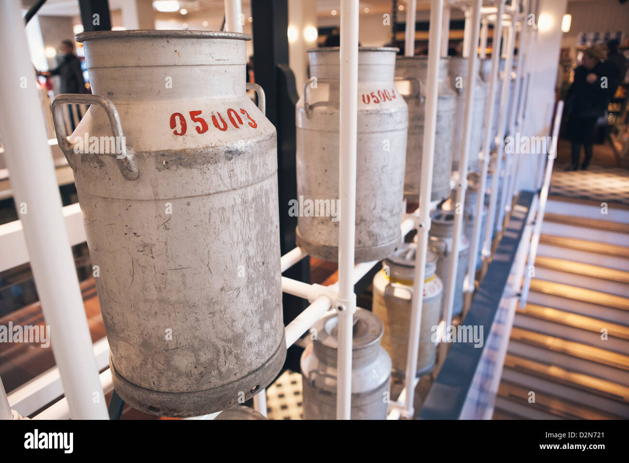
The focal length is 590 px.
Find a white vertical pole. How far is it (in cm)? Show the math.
Position in the image: (499, 138)
Endpoints: (484, 270), (515, 2)
Size in the image = √((515 − 484)² + (270 − 2)²) = 270 px
Physical size ≈ 150.0 cm
Distance from the camera = focal length × physical size / size in the image = 590 × 150.0 / 270 = 327.8 cm
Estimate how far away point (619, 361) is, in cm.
414.1
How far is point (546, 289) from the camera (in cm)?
460.3
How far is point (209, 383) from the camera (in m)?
1.240
